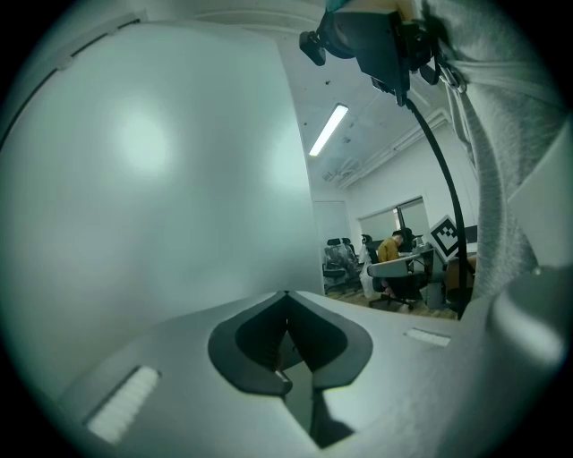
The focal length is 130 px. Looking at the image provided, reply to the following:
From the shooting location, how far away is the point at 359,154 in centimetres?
289.0

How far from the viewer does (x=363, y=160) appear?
10.103ft

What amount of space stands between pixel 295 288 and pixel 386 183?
3.828 m

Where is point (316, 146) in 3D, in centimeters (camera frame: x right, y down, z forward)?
(54.7, -144.9, 217.8)

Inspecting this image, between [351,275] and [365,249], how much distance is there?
42.15 inches

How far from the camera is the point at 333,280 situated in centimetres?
274.9

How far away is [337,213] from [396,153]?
2185 mm

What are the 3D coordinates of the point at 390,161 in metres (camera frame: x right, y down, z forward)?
(2.605, -1.623, 2.650)

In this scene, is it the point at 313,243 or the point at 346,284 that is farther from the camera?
the point at 346,284

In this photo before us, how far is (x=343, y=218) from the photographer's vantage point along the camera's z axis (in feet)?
12.318

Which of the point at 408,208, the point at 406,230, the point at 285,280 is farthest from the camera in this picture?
the point at 408,208

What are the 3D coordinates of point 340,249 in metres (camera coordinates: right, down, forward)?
(1.234, 0.516, 2.890)

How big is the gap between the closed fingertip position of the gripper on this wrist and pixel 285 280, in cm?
8.3

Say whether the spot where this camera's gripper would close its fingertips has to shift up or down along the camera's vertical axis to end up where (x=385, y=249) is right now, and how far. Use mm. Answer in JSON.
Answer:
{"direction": "down", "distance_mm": 264}

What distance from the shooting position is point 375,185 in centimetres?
314.6

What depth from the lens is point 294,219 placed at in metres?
0.207

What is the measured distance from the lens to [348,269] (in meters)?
2.636

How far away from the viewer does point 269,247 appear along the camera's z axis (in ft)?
0.623

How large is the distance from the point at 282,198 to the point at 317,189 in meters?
3.922

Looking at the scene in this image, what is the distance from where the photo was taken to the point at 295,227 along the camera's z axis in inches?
8.09

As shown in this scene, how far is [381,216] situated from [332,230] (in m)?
1.348

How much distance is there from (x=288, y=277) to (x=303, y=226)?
3.18 inches

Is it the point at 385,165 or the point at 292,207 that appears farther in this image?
the point at 385,165

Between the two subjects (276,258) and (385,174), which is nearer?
(276,258)

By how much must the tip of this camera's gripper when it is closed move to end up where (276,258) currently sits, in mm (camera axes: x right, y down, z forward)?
(-22, -6, 80)

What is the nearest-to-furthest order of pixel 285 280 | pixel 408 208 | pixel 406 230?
pixel 285 280 < pixel 406 230 < pixel 408 208
